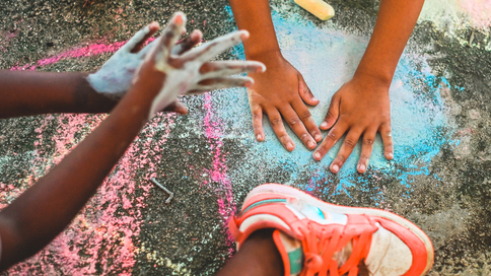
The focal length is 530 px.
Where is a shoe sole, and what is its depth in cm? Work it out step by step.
Location: (347, 210)
Edge pixels: (260, 186), (434, 251)
Span in pixels = √((434 - 260)² + (251 - 186)²) = 186 px
Physical span ≈ 20.5 cm
Distance = focal length × physical span / span in pixels = 530 × 20.5 / 186 = 58.4 cm
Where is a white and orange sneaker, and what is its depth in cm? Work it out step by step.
Location: (334, 240)
Edge pixels: (232, 218), (431, 263)
Span in pixels = √((431 - 232)² + (263 - 218)²) = 204 px
Physical span ≈ 21.5 cm
Distance = focal length × physical span / span in pixels = 530 × 21.5 / 204 = 55.9 cm
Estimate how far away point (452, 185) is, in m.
0.637
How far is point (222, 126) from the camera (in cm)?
66.5
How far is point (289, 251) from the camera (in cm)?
52.6
